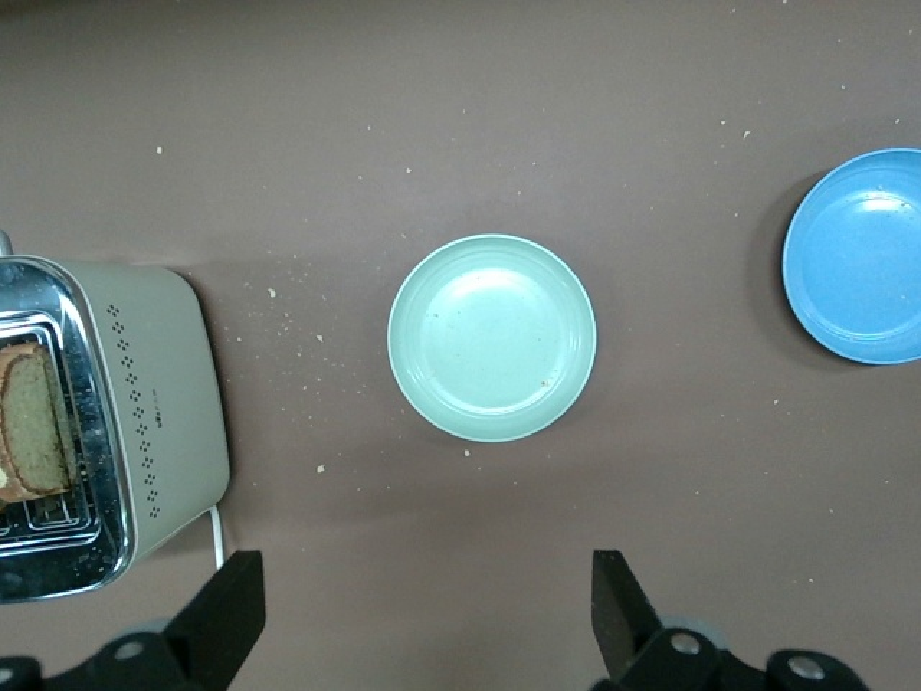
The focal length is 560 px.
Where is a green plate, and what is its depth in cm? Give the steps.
Location: (491, 331)
Edges: (418, 264), (565, 411)
Size in the image = √((565 − 418)² + (411 − 264)²) = 208 px
Real size ≈ 19.8 cm
Distance from the camera = focal length × real size / size in the image = 560 × 19.8 / 208 = 53.3 cm
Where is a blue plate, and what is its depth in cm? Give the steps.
Location: (852, 251)
Edges: (851, 160), (851, 359)
Size in the image = 359 − 160 = 199 px
Real size ≈ 18.4 cm
Distance from the camera = focal length × real size / size in the image = 560 × 18.4 / 199 = 51.8 cm
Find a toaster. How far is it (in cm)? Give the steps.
Location: (120, 327)
Edges: (114, 264), (114, 579)
Size in the image = 579 − 264 = 315 px
Real size ≈ 24.3 cm
Distance from the camera = focal length × real size / size in the image = 560 × 24.3 / 315 = 43.2 cm
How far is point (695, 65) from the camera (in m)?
0.519
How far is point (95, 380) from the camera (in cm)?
38.6
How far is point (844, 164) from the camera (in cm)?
50.0
